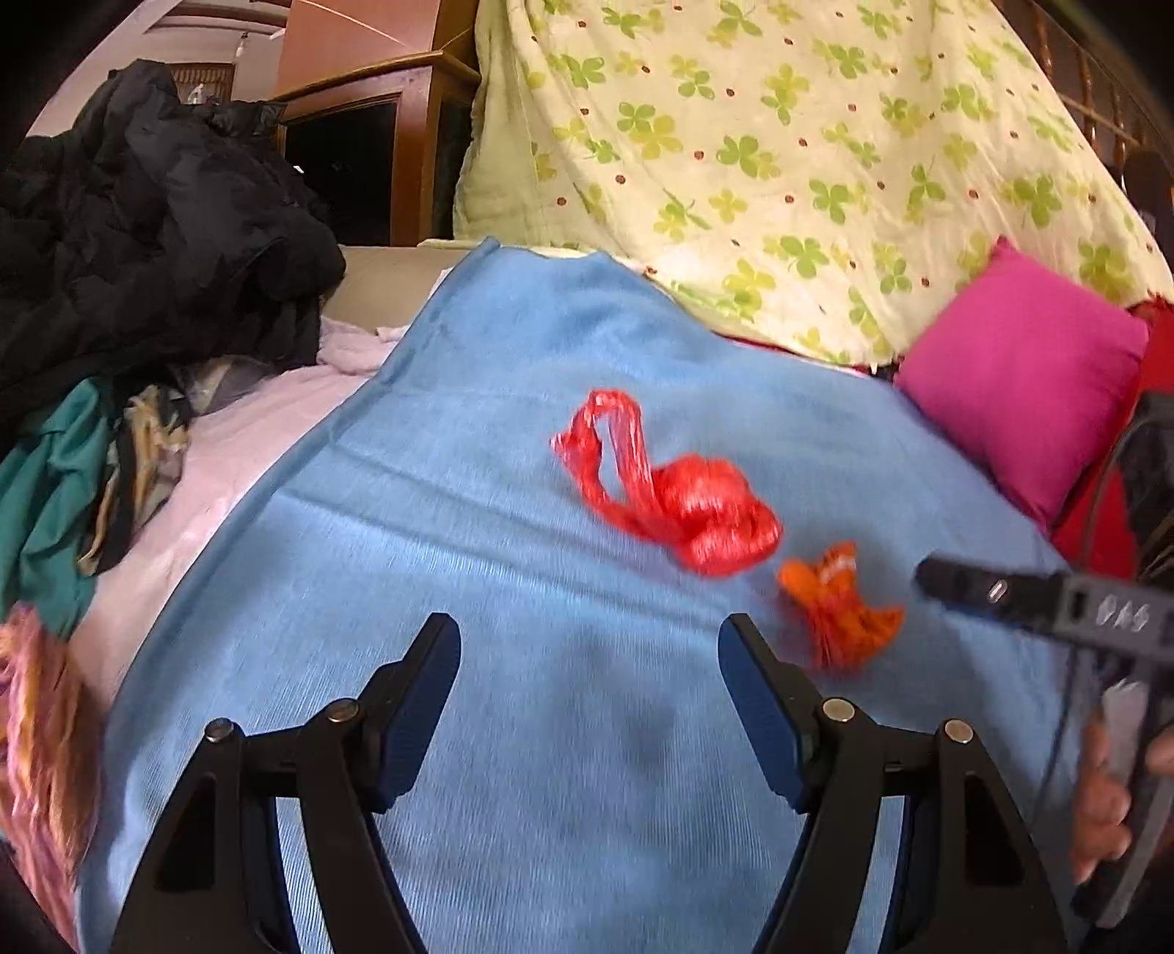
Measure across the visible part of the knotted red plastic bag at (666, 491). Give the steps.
True size ≈ 12.7 cm
Opposite edges: (569, 427), (766, 556)
Apparent size = sqrt((766 - 569)^2 + (556 - 427)^2) = 235 px
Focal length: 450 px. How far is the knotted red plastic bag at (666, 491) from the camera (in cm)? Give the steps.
Distance = focal length * true size / apparent size = 450 * 12.7 / 235 = 24.3 cm
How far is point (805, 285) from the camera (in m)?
0.697
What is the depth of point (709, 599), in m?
0.226
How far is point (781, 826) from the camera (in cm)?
13.2
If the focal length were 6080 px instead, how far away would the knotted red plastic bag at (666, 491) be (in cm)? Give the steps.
Distance = focal length * true size / apparent size = 6080 * 12.7 / 235 = 328.6 cm
